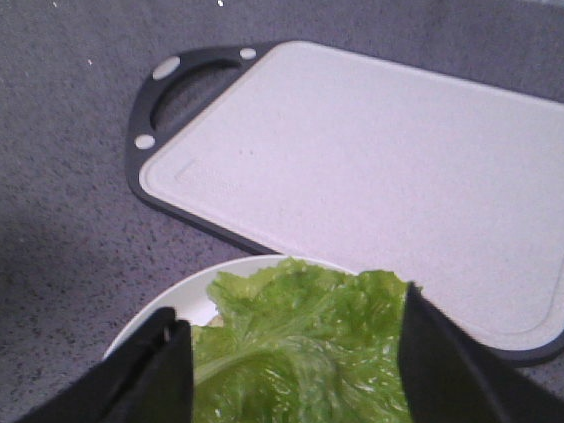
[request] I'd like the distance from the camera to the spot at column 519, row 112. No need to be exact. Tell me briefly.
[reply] Somewhere near 40 centimeters.
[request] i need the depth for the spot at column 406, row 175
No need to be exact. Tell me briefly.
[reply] Roughly 36 centimeters.
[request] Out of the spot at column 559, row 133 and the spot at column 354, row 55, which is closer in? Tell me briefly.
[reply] the spot at column 559, row 133
